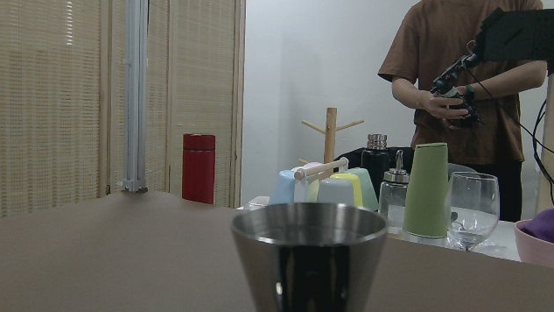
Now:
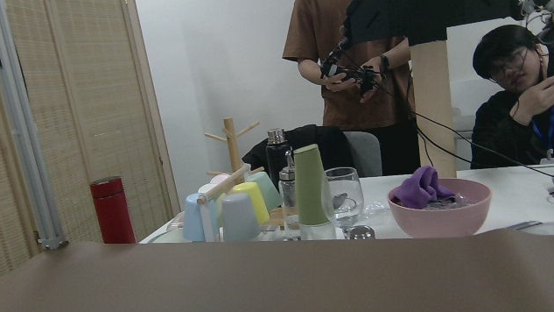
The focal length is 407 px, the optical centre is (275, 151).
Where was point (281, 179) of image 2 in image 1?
[385, 179]
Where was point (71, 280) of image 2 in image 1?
[147, 222]
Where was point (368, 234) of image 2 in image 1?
hidden
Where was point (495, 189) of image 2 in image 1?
out of view
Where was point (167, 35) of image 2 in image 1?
[266, 39]
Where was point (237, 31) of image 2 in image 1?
[336, 47]
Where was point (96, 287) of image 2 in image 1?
[175, 232]
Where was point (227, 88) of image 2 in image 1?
[313, 101]
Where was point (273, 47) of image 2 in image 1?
[369, 70]
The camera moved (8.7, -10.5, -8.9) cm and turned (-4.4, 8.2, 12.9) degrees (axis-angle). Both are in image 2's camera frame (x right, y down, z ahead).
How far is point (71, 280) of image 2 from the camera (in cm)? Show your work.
Same point in image 1: (147, 222)
Lens distortion: small
Corrected for the turn = (147, 222) rotated by (4.4, -8.2, -12.9) degrees = (99, 228)
Disparity in y = 228 - 280 = -52 px
Pixels from centre = 228 - 151 = 77 px
Depth = (focal length × move down - pixels from centre × move ahead) / disparity = (407 × (-10.5) - 77 × (-8.9)) / (-52) = (-4273.5 - (-685.3)) / (-52) = -3588.2 / (-52) = 69.0 cm
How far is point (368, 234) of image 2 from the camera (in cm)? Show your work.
Same point in image 1: hidden, so can't triangulate
Estimated depth ≈ 78.9 cm
